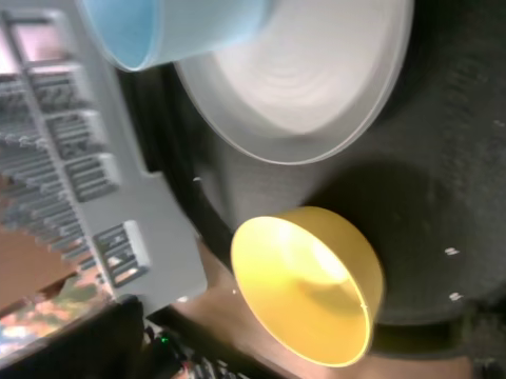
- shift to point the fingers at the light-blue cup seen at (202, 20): left 53 millimetres / up 77 millimetres
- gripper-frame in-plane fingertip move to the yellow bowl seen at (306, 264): right 3 millimetres / down 107 millimetres
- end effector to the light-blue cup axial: 127 millimetres
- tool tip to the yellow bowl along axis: 164 millimetres
